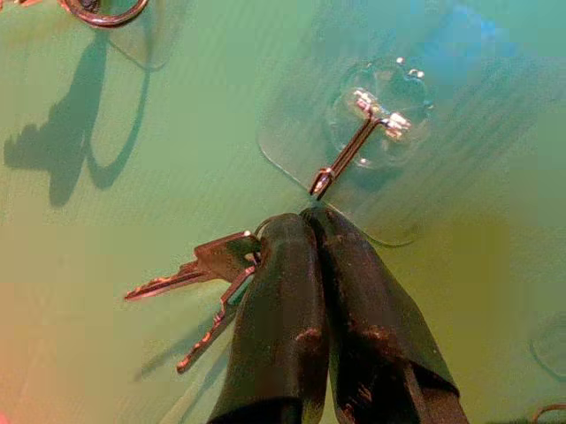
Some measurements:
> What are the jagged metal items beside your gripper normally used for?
opening locks
> What's farther from the viewpoint: the spot at (19, 45) or the spot at (476, 181)?
the spot at (19, 45)
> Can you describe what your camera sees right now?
Two dark gripper fingers with metal keys beside them point toward a small metal hook on a clear plate, against a greenish surface with a shadow at the upper left.
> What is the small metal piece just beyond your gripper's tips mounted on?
a clear plastic plate
